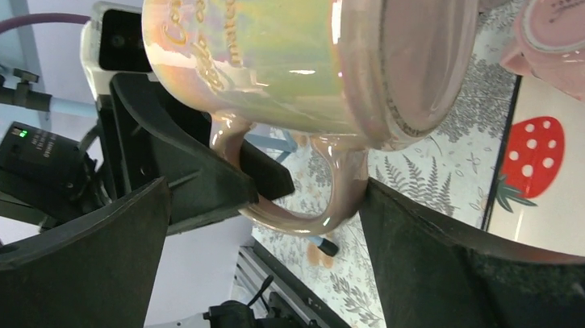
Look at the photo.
Along the image's horizontal axis, which side of the yellow-lined mug at (308,38) do the jaws fall on?
Left.
If the yellow-lined mug at (308,38) stays put, which way does the pink mug at (555,49) go to reach it, right or left?
Left.
Relative to where the yellow-lined mug at (308,38) is, is the pink mug at (555,49) farther from the lens or closer to it?
Farther.
